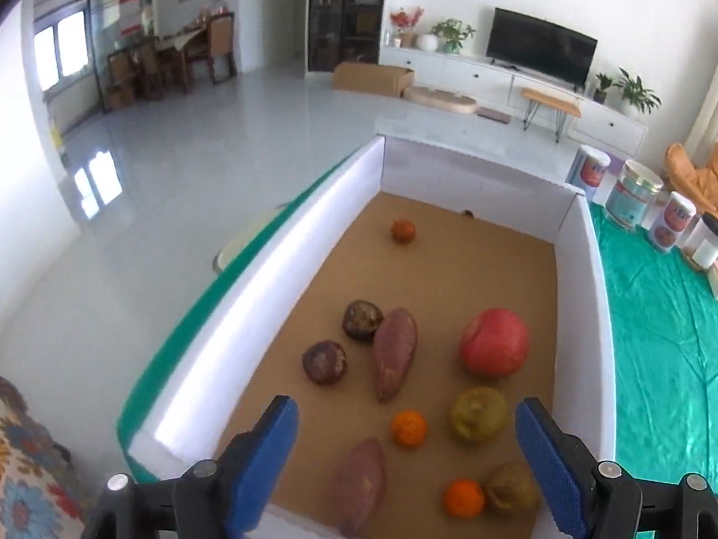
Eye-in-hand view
**Question:** Tap the long purple-brown sweet potato on its side nearest the brownish pear at (513, 489). Does it scoot left or right as the camera sees it?
A: left
B: right
**Answer:** A

**Question:** A bar sliding in from the left side of the image would reach which one last, the brownish pear at (513, 489) or the long purple-brown sweet potato?
A: the long purple-brown sweet potato
B: the brownish pear
**Answer:** B

